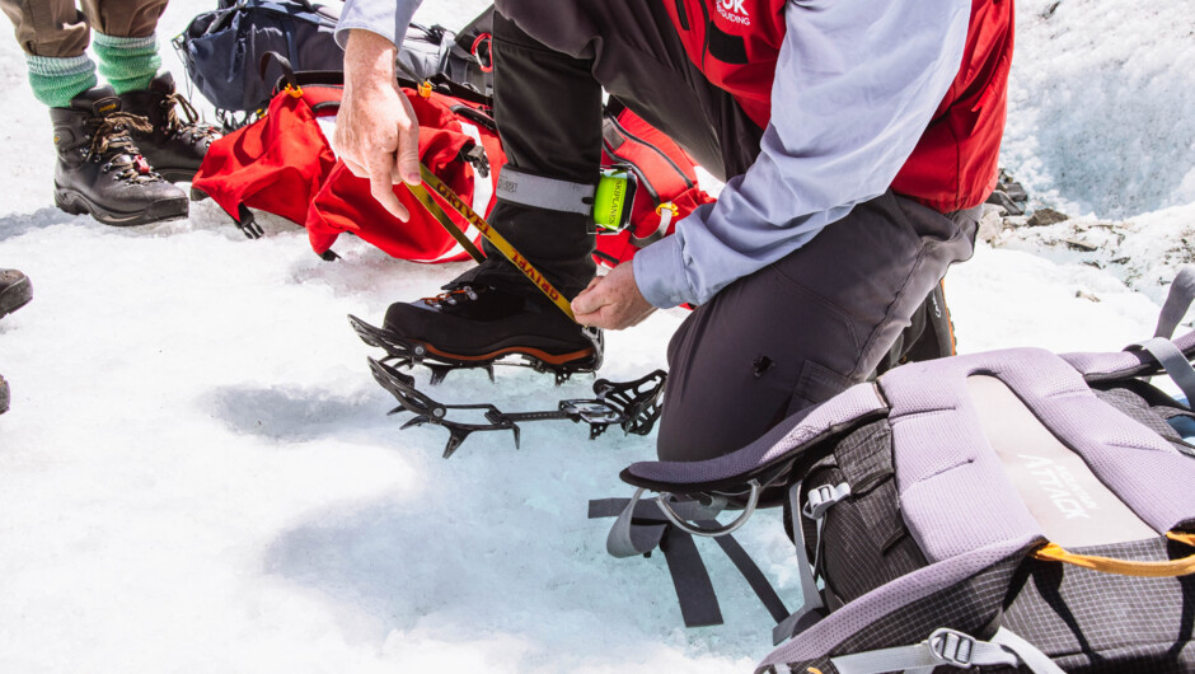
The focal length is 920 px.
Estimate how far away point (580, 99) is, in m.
1.187
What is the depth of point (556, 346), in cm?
121.2
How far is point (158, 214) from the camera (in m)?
1.559
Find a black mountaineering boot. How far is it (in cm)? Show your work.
Location: (491, 330)
Opposite edges: (387, 314), (593, 342)
Span in the image = √((593 - 387)² + (342 - 314)²) = 208 px
Real span ≈ 26.8 cm
Distance from the camera = focal length × real span / span in the image = 920 × 26.8 / 208 = 118.5 cm
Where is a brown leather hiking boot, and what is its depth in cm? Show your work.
Location: (107, 164)
Opposite edges: (66, 107), (149, 221)
Span in the image = √((149 - 66)² + (221 - 107)²) = 141 px
Real span ≈ 24.2 cm
Distance from the camera = focal length × real span / span in the image = 920 × 24.2 / 141 = 157.9 cm
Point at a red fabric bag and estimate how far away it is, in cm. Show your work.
Location: (448, 150)
Opposite edges: (200, 169), (711, 200)
Span in the image = √((711 - 200)² + (200 - 169)²) = 512 px
Real span ≈ 83.2 cm
Distance from the camera = focal length × real span / span in the image = 920 × 83.2 / 512 = 149.5 cm
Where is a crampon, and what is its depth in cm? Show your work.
Location: (590, 412)
Opposite edges: (392, 410), (659, 410)
Span in the image = 659 - 392 = 267 px
Real span ≈ 33.0 cm
Distance from the camera = focal length × real span / span in the image = 920 × 33.0 / 267 = 113.7 cm
